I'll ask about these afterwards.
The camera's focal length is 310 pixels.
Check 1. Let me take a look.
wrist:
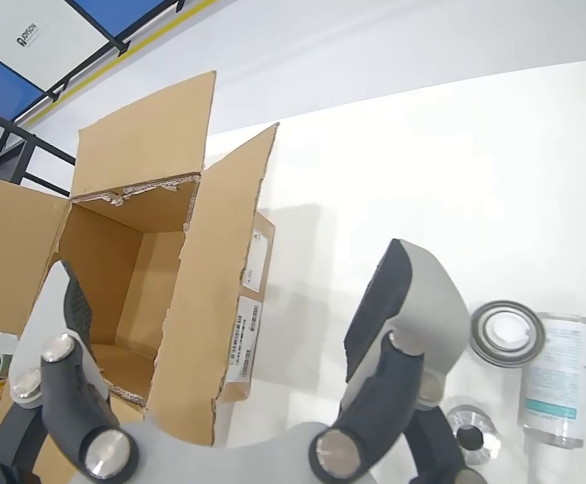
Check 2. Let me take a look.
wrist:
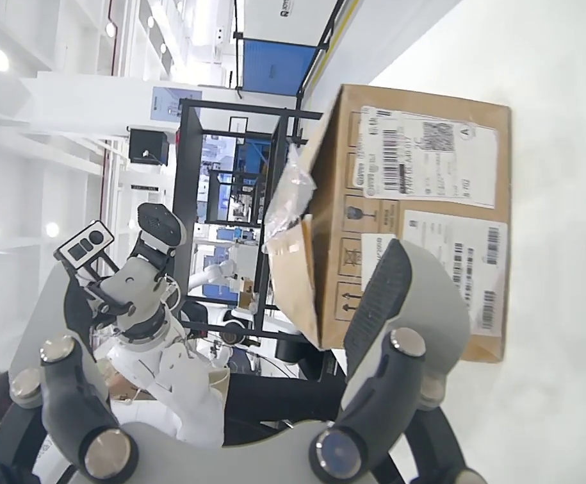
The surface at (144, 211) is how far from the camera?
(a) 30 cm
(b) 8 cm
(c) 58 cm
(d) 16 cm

a

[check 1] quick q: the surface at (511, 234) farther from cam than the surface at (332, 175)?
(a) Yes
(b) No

b

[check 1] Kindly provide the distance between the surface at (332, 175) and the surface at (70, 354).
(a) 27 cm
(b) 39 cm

b

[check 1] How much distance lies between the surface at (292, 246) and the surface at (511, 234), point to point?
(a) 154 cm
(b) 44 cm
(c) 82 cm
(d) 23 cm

d

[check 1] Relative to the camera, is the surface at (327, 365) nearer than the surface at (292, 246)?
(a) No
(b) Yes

b

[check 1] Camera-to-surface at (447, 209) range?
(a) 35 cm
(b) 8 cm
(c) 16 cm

a

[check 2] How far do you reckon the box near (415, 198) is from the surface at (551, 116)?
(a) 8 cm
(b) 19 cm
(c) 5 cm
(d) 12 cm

d

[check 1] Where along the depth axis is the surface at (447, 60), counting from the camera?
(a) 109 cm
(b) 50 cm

a

